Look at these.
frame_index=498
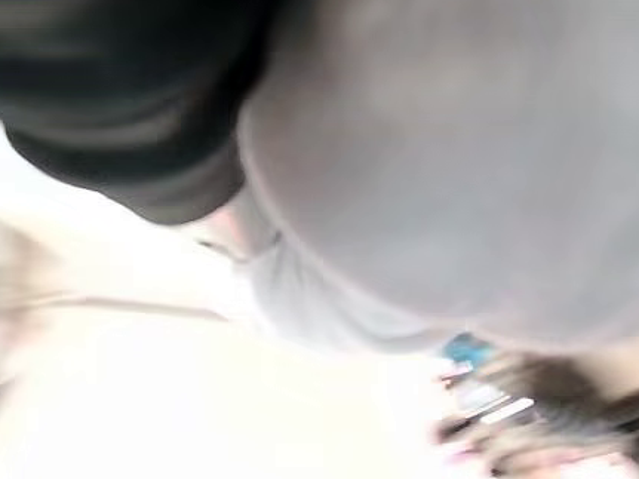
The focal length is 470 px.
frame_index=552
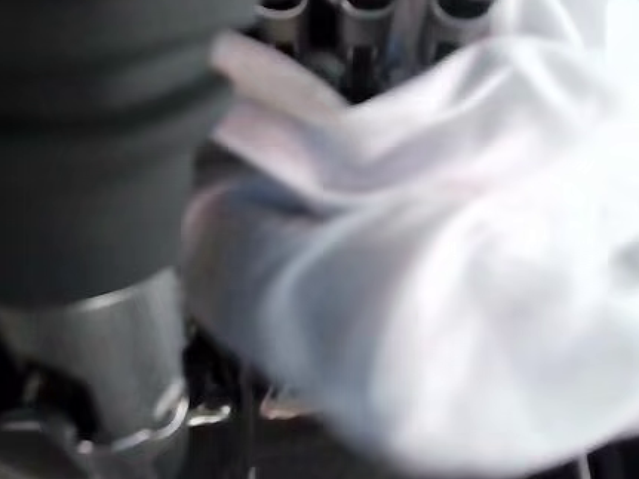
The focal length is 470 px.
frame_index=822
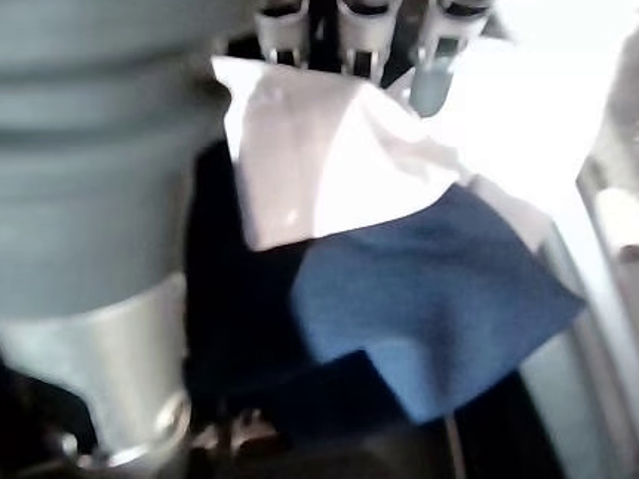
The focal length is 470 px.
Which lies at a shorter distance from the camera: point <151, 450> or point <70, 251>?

Closer: point <70, 251>

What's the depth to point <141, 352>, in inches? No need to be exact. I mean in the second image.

Point <141, 352> sits about 3 inches away.

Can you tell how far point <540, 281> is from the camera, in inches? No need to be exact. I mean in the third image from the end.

Its depth is about 3 inches.

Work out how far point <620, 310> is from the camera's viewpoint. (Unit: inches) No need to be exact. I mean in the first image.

The camera is 3 inches from point <620, 310>.

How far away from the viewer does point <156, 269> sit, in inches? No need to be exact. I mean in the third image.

3 inches, roughly.

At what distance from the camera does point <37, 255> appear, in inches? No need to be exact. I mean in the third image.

Roughly 2 inches.

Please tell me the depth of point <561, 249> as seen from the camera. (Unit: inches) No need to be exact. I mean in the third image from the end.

Maybe 3 inches.

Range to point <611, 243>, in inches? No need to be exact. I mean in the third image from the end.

Around 3 inches.

